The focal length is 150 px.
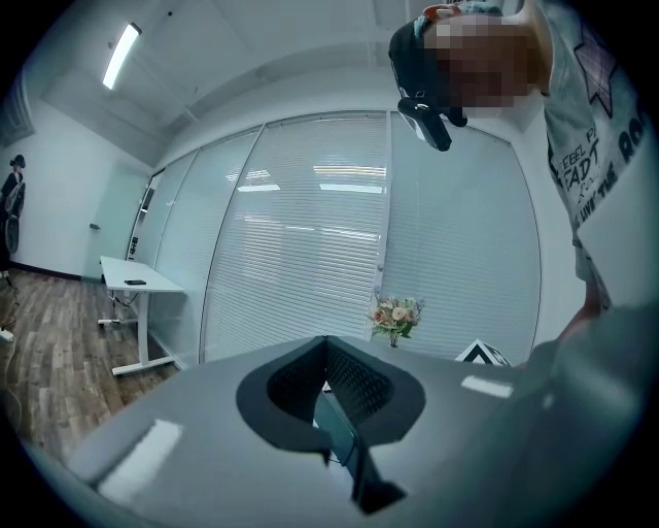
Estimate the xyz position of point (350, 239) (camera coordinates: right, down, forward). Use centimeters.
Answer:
(12.2, -11.4, 78.4)

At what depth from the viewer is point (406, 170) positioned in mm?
784

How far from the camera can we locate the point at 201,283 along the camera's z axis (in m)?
0.977

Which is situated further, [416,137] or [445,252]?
[416,137]

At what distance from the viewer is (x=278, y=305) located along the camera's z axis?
2.661 feet

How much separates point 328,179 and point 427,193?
579mm

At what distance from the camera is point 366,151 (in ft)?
2.836

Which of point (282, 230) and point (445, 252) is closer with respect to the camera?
point (445, 252)

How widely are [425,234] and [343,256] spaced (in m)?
0.440

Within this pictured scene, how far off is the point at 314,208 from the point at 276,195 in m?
0.301

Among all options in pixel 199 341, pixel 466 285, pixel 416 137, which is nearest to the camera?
pixel 466 285

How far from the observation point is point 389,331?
447mm

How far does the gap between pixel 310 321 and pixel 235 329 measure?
0.519 metres

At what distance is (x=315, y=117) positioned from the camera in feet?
3.410

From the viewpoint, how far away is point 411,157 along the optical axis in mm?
791

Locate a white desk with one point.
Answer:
(140, 278)

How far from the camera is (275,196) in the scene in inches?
37.19

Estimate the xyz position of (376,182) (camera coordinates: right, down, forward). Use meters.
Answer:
(0.283, -0.457, 0.808)
